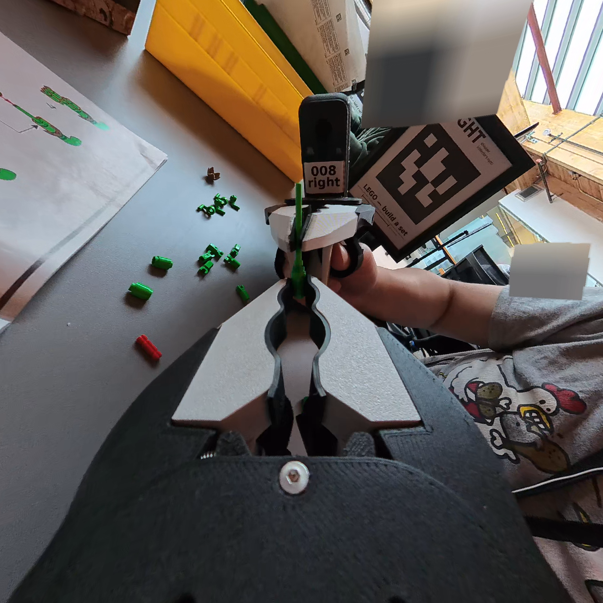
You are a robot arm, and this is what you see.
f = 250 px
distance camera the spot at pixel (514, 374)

~303 millimetres.

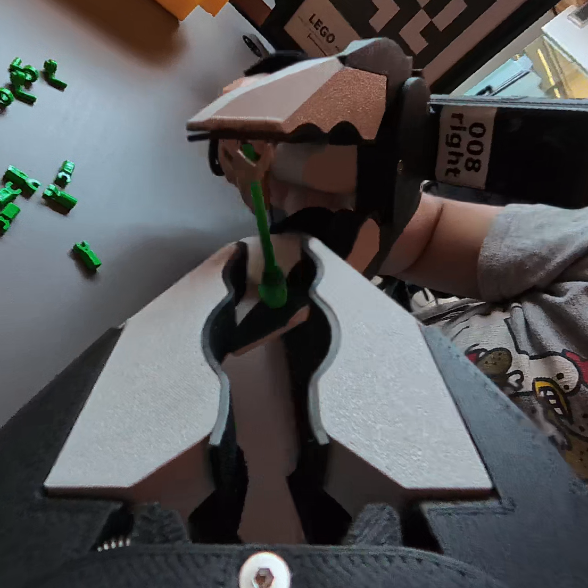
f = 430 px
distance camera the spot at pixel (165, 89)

~330 millimetres.

